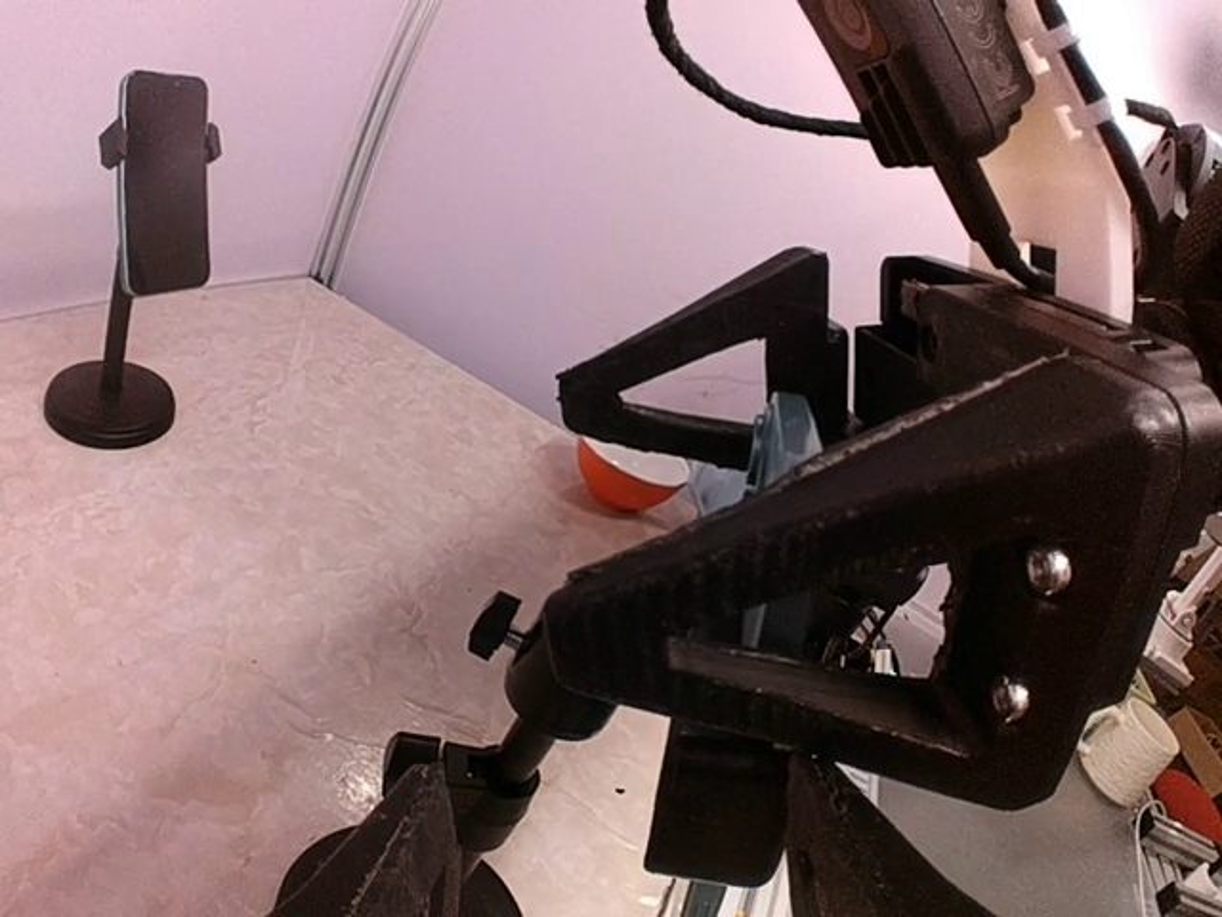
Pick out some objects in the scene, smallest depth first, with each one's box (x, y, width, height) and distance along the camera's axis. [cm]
black smartphone: [118, 71, 92, 225], 33.9 cm
black phone stand: [44, 120, 176, 329], 41.2 cm
white mug: [1077, 697, 103, 111], 52.5 cm
orange bowl: [577, 437, 112, 75], 61.0 cm

